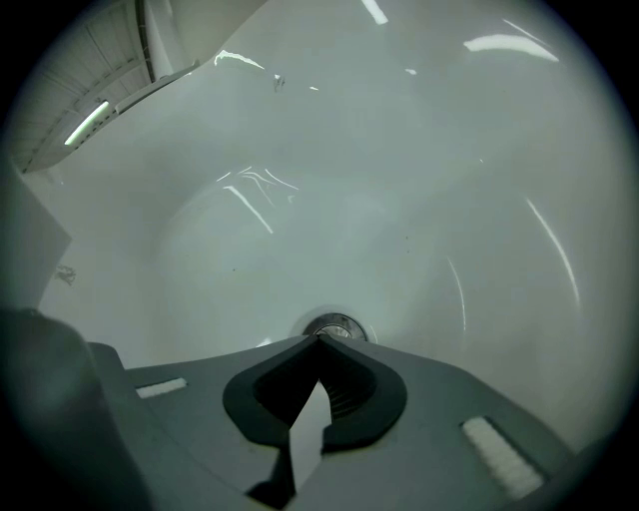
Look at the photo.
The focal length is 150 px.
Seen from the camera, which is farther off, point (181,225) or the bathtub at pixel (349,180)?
Point (181,225) is more distant.
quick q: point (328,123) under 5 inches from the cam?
No.
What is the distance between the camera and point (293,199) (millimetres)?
It's about 270 millimetres away.
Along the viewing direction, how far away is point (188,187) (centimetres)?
I'd estimate 45.1 centimetres.
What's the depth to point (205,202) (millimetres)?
The camera is 408 millimetres from point (205,202).
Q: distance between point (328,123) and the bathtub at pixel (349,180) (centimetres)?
Straight line: 10.1 centimetres.
